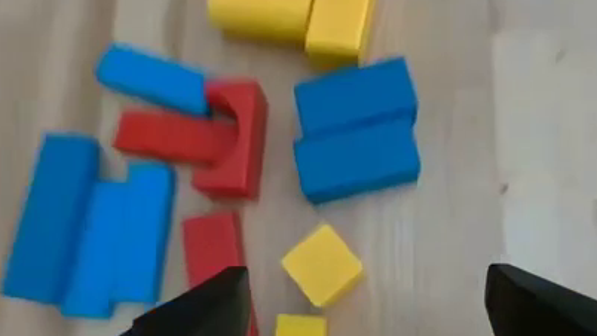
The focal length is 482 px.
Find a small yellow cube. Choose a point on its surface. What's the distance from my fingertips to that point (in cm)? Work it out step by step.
Where the fingertips would meet: at (370, 286), depth ≈ 10.9 cm
Small yellow cube: at (322, 263), depth ≈ 23.0 cm
Ahead = object depth - fingertip depth = 23.0 - 10.9 = 12.1 cm
Right of the fingertips ≈ -1.1 cm
Down from the fingertips ≈ 1.0 cm
Straight-line distance = sqrt(ahead^2 + right^2 + down^2) = sqrt(12.1^2 + (-1.1)^2 + 1.0^2) = 12.2 cm
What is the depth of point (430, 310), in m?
0.246
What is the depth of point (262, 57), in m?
0.289
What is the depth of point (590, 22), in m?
0.270
